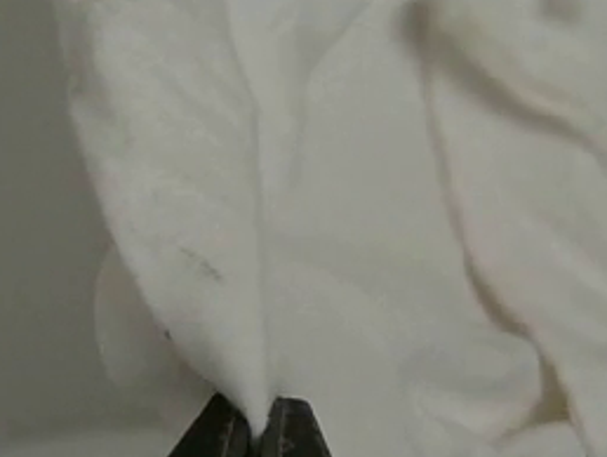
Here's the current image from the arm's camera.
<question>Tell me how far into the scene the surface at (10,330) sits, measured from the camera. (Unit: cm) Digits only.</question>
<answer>29.4</answer>
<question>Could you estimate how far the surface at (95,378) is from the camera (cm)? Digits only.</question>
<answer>30.9</answer>
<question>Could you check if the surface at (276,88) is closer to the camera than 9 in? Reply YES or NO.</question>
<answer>NO</answer>
